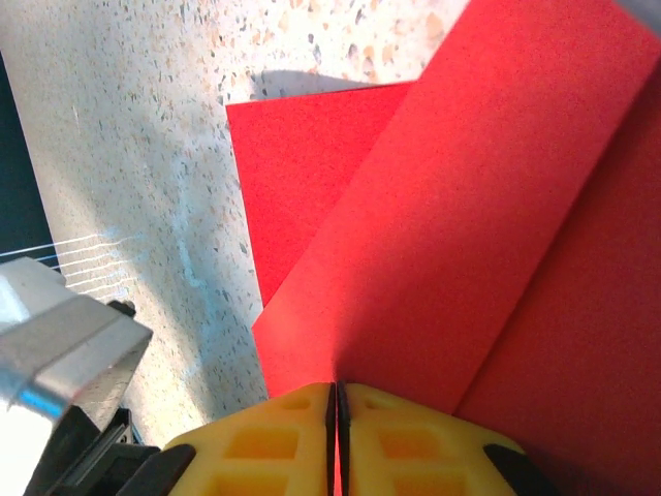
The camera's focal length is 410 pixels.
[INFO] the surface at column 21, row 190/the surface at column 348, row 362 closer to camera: the surface at column 348, row 362
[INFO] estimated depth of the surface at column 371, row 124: 6.9 cm
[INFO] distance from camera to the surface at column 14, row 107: 51.9 cm
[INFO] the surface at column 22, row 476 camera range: 8.4 cm
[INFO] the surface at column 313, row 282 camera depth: 9.0 cm
